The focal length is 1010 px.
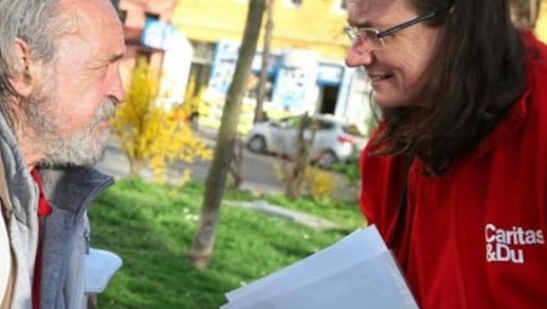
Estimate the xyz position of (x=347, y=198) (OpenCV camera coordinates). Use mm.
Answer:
(1218, 722, 16618)

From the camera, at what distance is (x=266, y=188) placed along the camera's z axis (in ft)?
57.9

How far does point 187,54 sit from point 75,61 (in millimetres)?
33482

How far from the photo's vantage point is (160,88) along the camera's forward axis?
13127mm

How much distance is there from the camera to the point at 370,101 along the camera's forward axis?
7.49 feet

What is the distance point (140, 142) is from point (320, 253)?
36.8ft

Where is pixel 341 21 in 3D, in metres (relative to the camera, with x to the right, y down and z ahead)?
(2.11, -4.13, 31.47)

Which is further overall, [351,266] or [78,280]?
[78,280]

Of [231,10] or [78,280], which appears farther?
[231,10]

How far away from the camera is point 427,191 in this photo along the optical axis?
211 centimetres

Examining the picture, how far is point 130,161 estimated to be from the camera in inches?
520

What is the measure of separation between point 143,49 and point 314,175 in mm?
21009

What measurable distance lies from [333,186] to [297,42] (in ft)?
57.4

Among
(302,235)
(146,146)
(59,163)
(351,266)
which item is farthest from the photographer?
(146,146)

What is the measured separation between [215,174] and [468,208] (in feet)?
18.8

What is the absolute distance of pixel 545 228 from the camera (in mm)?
1823

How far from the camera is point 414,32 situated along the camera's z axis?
198 centimetres

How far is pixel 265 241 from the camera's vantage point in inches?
376

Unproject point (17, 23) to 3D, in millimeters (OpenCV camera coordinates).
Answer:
(-524, -267, 2082)

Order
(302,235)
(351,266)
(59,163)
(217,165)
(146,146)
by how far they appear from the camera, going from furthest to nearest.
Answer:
(146,146) > (302,235) > (217,165) > (59,163) > (351,266)

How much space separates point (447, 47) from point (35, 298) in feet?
3.25

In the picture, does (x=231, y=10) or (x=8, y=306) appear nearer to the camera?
(x=8, y=306)

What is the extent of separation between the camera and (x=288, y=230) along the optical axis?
10.9 metres
